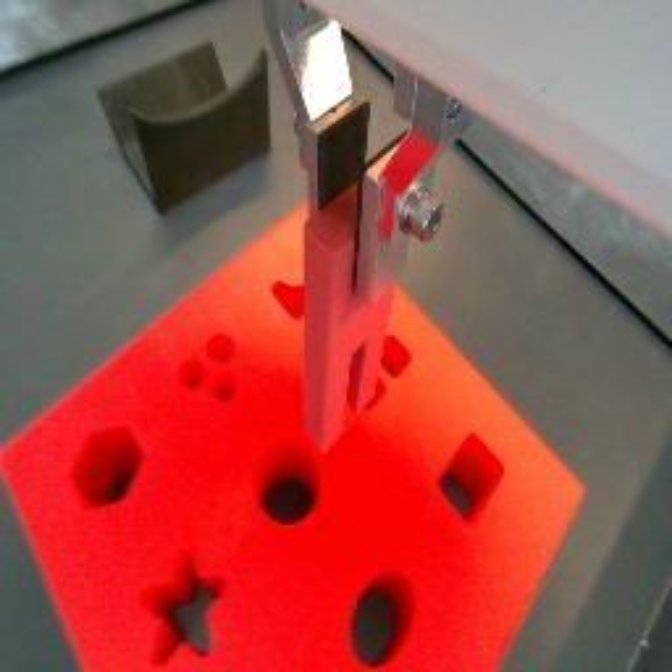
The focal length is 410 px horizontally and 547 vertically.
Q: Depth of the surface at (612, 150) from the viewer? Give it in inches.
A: 2.3 inches
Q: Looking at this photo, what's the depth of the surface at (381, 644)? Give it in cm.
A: 23.1 centimeters
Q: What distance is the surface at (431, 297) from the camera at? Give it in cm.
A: 34.2 centimeters
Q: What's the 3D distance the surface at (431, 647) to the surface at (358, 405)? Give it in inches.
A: 3.6 inches
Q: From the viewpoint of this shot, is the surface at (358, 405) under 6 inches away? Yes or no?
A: no
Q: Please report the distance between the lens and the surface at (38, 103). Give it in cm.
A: 41.3 centimeters
